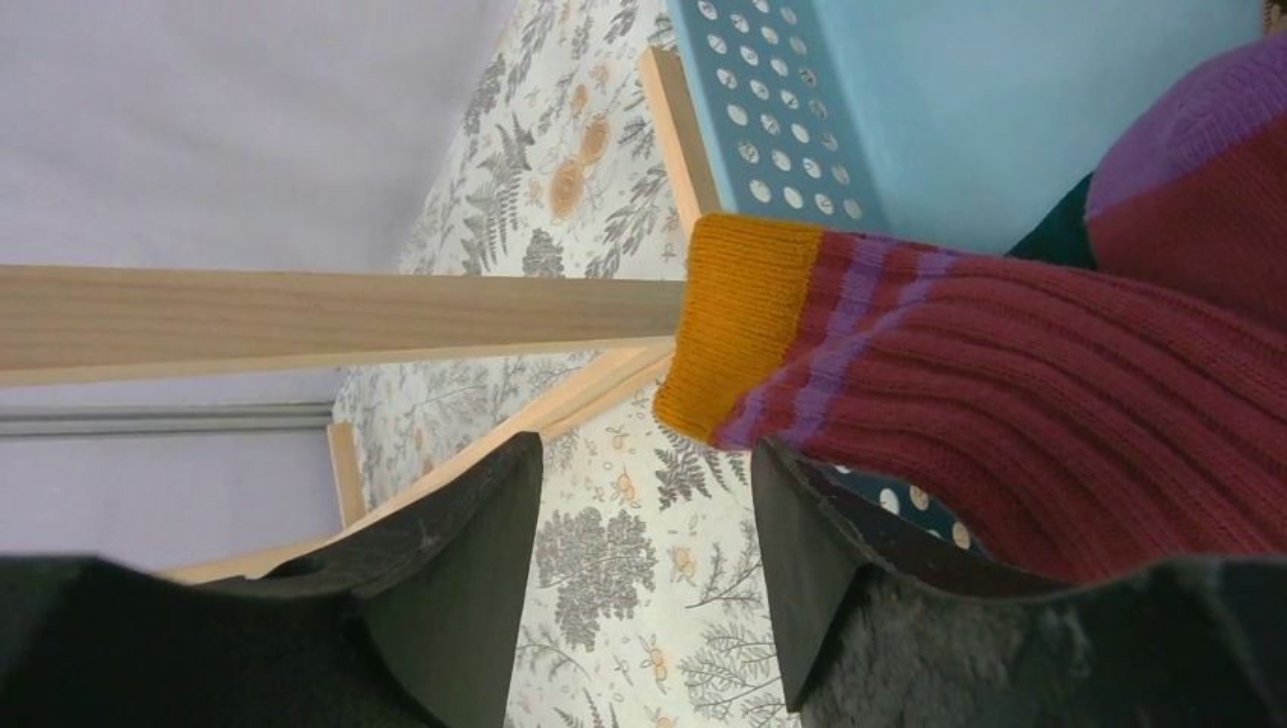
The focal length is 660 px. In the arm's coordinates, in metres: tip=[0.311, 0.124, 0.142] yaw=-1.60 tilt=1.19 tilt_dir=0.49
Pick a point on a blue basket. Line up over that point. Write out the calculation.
Blue basket: pixel (909, 117)
Where the gripper would land: (726, 448)
Gap right in the picture ≈ -0.007 m (as if seen from straight overhead; perspective puts the point's pixel right of the landing spot)
Gap up in the picture ≈ 0.119 m
Picture right, in the arm's axes = (cos(yaw), sin(yaw)) = (cos(-1.60), sin(-1.60)) = (-0.029, -1.000)
Picture up, in the arm's axes = (-sin(yaw), cos(yaw)) = (1.000, -0.029)
Move = gap right × picture right + gap up × picture up = -0.007 × (-0.029, -1.000) + 0.119 × (1.000, -0.029) = (0.119, 0.004) m
Target = tip + move = (0.311, 0.124) + (0.119, 0.004) = (0.430, 0.128) m
Length of the move = √(0.119² + 0.004²) = 0.119 m
Lined up before moving (within 0.02 m)? 0.119 ≥ 0.02, so no
